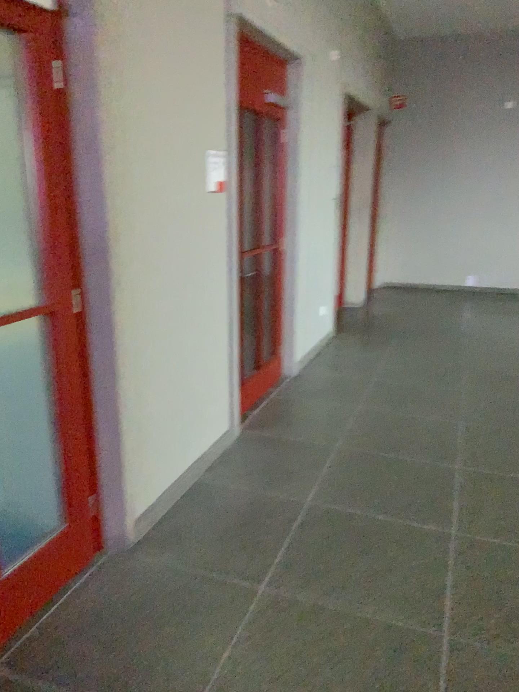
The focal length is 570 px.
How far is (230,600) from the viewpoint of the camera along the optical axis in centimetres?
219

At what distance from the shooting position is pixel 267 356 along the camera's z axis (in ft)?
14.8

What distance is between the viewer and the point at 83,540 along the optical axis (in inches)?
93.2

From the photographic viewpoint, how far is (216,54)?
308 cm

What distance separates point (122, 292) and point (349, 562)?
148 cm

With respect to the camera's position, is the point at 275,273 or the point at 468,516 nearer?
the point at 468,516

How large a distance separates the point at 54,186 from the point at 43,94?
29 centimetres

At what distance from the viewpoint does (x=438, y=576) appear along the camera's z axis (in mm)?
2332

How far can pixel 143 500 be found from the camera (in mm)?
2711

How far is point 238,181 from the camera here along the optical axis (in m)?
3.56

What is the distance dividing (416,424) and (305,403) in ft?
2.70

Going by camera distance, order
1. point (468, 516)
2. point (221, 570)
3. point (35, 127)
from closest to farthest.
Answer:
point (35, 127)
point (221, 570)
point (468, 516)

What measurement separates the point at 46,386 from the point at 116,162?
2.99 ft

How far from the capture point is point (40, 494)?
214 cm

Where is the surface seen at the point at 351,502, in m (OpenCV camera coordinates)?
(0.47, 0.82, 2.87)

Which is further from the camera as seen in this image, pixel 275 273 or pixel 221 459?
pixel 275 273

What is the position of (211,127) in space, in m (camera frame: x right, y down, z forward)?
(-0.25, -1.13, 3.07)

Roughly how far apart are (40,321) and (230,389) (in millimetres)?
1781

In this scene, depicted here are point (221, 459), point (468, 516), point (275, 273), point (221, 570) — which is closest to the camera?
point (221, 570)

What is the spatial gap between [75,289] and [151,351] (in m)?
0.60

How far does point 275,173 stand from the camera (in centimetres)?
430

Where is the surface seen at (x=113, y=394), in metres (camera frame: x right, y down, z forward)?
(-0.59, 0.23, 2.35)
